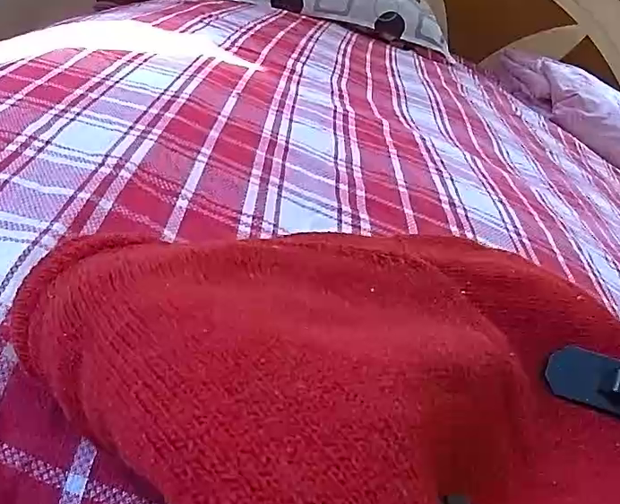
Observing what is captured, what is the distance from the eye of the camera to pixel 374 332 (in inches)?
5.57

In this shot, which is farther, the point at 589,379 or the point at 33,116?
the point at 33,116

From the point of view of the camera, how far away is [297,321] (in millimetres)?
132

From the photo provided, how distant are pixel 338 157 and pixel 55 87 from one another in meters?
0.25

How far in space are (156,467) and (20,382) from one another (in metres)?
0.11

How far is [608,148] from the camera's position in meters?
1.29

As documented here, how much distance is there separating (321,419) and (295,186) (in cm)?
30.6

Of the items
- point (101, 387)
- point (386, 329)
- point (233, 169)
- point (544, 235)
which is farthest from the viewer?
point (544, 235)

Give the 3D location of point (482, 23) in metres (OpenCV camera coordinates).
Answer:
(0.535, -0.770, 1.642)

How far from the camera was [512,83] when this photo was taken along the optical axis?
1480 mm

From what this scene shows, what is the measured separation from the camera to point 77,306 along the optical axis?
5.58 inches

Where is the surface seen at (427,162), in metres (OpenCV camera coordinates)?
(0.118, -0.094, 0.553)

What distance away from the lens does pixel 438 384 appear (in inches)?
4.90

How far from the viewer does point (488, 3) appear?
1.60 m

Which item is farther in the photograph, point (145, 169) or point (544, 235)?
point (544, 235)

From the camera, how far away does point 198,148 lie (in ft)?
1.29

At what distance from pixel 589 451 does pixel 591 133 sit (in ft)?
4.45

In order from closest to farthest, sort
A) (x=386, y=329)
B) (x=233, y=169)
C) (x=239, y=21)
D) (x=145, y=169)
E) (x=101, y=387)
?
(x=101, y=387) → (x=386, y=329) → (x=145, y=169) → (x=233, y=169) → (x=239, y=21)

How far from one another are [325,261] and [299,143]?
316 mm

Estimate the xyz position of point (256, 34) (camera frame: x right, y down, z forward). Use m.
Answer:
(-0.089, -0.354, 0.841)

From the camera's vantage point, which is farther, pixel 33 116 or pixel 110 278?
pixel 33 116

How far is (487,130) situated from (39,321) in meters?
0.83

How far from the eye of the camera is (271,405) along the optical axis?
4.04 inches
